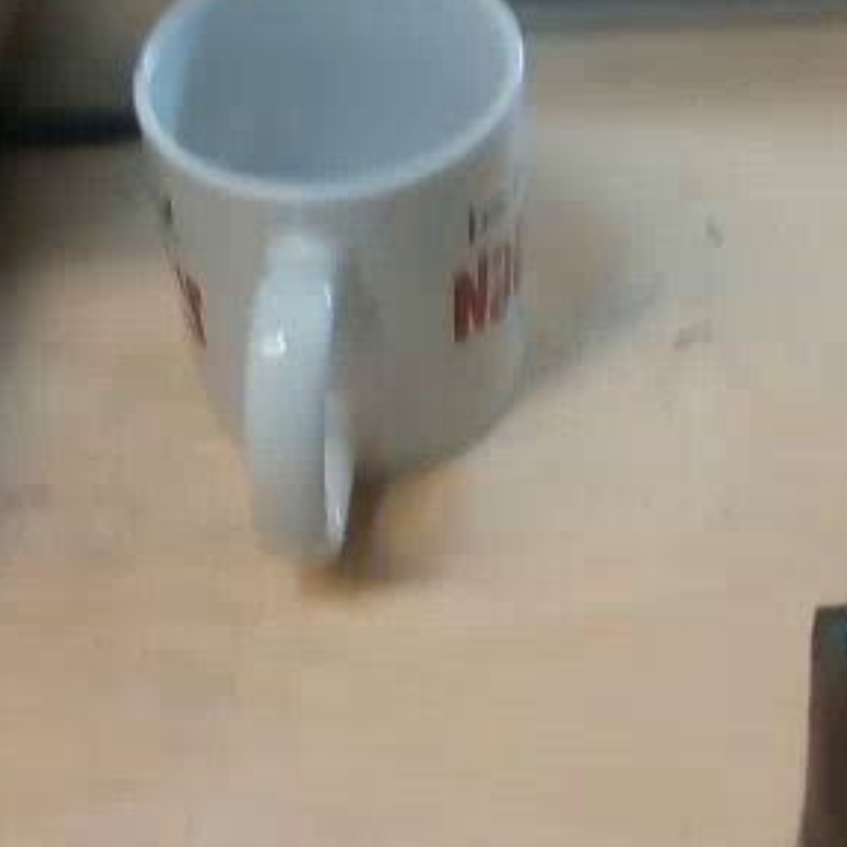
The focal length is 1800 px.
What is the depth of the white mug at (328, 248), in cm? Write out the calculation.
Actual size ≈ 7.5 cm
Opposite edges: (178, 282), (520, 205)
Size in the image = √((520 - 178)² + (282 - 205)²) = 351 px
Distance = focal length · actual size / size in the image = 1800 · 7.5 / 351 = 38.5 cm
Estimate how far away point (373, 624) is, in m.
0.395
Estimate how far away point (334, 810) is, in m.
0.367
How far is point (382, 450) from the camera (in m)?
0.411
